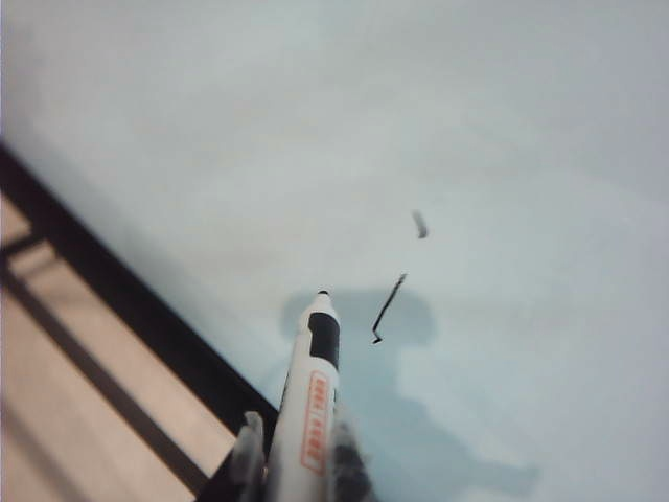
The spot at pixel column 523, row 75 is how far from the camera (millimeters)? A rough figure will do.
Answer: 483 mm.
how far is it the spot at pixel column 341, row 120 to the spot at pixel column 520, row 221
Give it in millimeters. A rough figure will do.
Answer: 202 mm.
Tell me how far it is between the spot at pixel column 445, row 134 and the spot at pixel column 190, row 28. Give it in millimeters. A rough figure will do.
Answer: 321 mm.
